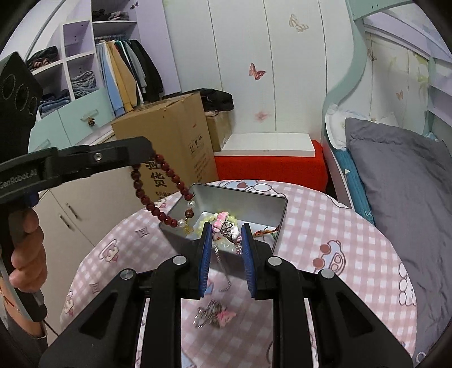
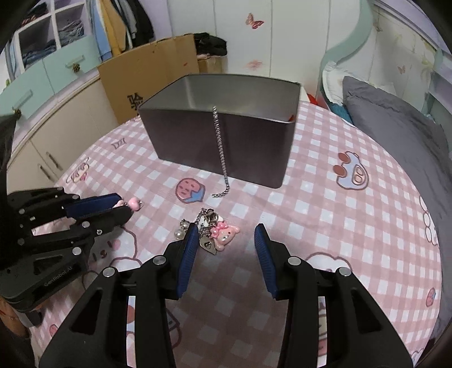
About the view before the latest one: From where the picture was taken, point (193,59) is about 42.4 inches away.
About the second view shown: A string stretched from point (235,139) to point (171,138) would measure 2.5 inches.
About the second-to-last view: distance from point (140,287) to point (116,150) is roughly 3.1 inches
